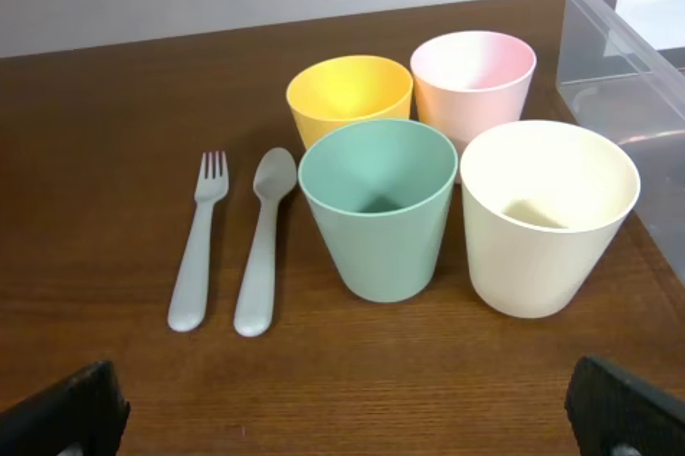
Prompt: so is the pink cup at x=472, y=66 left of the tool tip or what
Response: no

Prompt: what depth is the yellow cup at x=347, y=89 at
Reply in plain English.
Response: 31.9 cm, roughly.

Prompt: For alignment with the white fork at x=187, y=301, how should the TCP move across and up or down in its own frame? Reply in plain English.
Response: You'd move 9.9 cm to the left and 9.8 cm down.

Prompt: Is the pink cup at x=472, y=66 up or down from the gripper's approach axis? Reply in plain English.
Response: In the end effector's frame, pointing straight at the pink cup at x=472, y=66 requires the gripper to move up.

